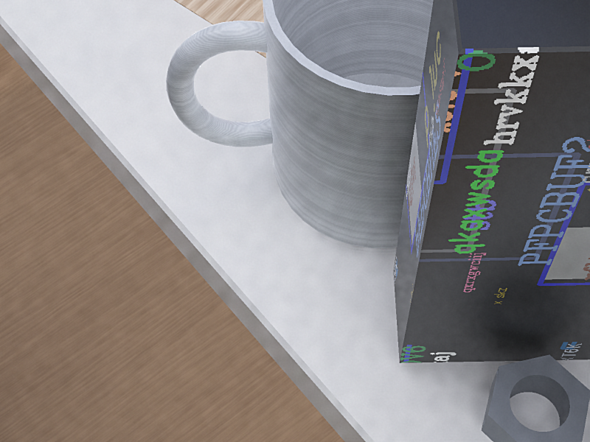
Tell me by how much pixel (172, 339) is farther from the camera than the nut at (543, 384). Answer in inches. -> ~34.7 in
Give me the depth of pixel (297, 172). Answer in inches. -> ~15.1 in
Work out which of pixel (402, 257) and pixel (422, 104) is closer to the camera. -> pixel (422, 104)
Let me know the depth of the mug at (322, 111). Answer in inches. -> ~13.3 in
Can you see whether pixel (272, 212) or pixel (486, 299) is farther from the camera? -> pixel (272, 212)
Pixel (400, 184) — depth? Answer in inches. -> ~14.3 in
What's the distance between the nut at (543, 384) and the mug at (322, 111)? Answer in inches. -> ~4.9 in
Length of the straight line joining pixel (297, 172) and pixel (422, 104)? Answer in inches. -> ~3.9 in
